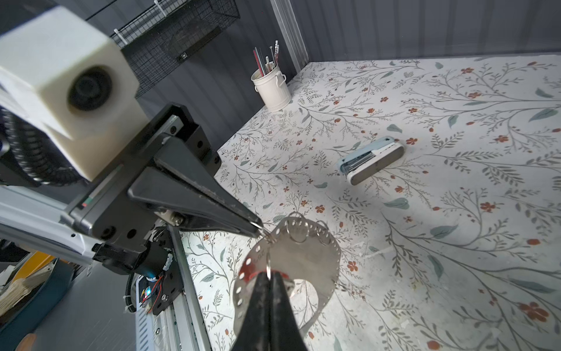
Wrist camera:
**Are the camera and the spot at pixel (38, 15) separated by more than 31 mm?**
yes

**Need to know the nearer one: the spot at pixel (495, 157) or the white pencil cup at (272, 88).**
spot at pixel (495, 157)

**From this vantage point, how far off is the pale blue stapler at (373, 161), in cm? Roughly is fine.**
33

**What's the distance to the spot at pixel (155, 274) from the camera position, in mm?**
434

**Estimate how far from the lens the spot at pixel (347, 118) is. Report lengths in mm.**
476

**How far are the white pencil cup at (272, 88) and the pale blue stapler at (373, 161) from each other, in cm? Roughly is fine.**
40

